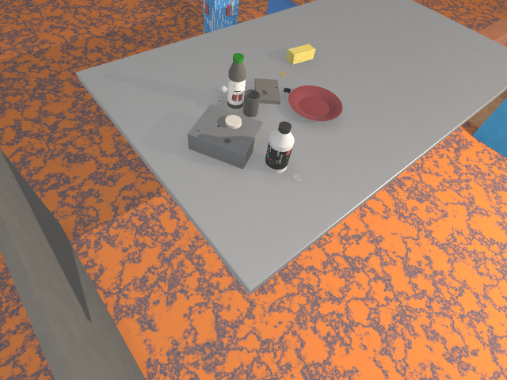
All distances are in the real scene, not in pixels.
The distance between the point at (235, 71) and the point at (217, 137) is 21 centimeters.
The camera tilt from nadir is 36°.
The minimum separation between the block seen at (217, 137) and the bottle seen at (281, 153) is 4 centimeters.
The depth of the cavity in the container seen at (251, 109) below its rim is 6 centimeters.
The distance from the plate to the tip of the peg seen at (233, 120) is 1 centimeter.
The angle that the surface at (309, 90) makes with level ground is 24°.
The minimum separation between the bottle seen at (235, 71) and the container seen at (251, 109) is 1 centimeter.
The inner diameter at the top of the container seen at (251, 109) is 4 centimeters.
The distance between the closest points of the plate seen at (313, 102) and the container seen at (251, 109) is 10 centimeters.
